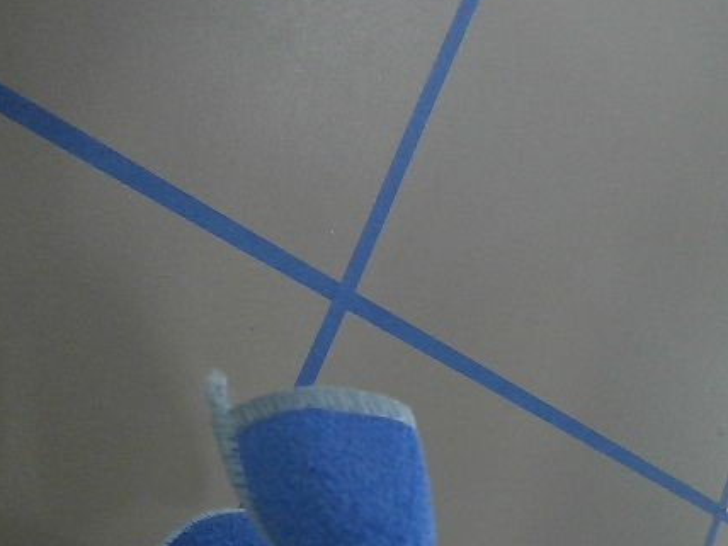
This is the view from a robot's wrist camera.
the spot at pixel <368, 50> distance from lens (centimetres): 39.2
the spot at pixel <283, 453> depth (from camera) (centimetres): 16.7
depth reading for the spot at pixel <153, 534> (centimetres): 34.6
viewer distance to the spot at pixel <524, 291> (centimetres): 46.6
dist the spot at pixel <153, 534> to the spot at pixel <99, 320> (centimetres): 10.0
